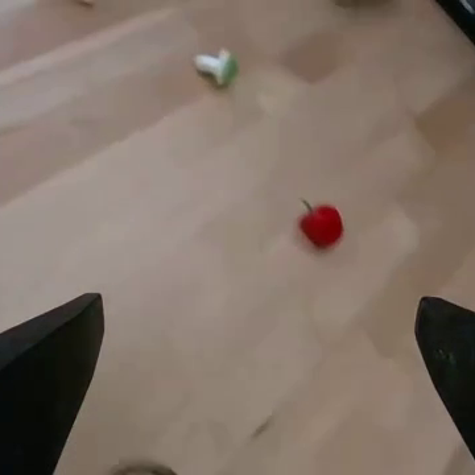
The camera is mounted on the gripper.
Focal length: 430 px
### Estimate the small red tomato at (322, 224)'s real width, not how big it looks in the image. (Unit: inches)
1.4 inches

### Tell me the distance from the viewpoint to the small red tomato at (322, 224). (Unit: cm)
35.4 centimeters

